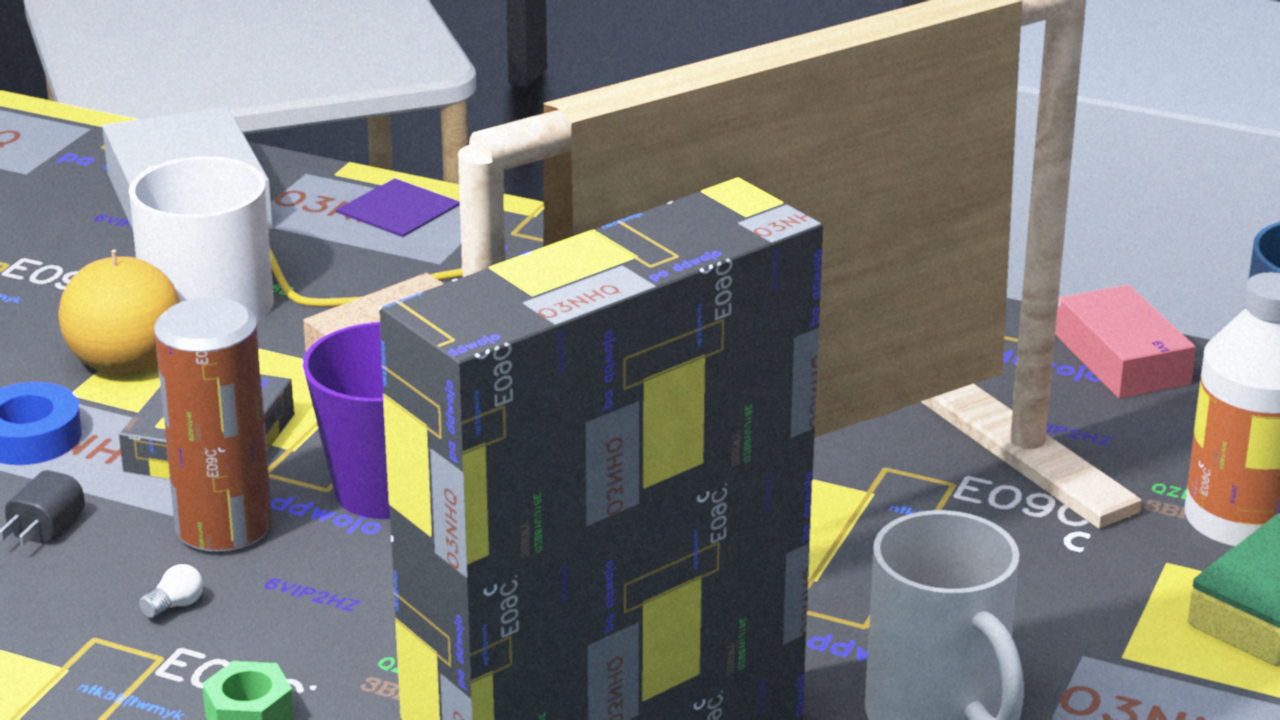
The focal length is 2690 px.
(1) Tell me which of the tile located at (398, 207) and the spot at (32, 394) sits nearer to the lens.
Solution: The spot at (32, 394), it seems.
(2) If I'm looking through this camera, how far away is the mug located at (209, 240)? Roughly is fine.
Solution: 1.6 m, roughly.
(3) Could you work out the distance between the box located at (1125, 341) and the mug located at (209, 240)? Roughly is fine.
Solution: Around 0.6 m.
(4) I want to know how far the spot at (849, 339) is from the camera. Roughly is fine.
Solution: It's roughly 1.4 m from the lens.
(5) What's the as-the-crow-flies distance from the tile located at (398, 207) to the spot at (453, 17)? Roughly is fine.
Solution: It comes to 2.4 m.
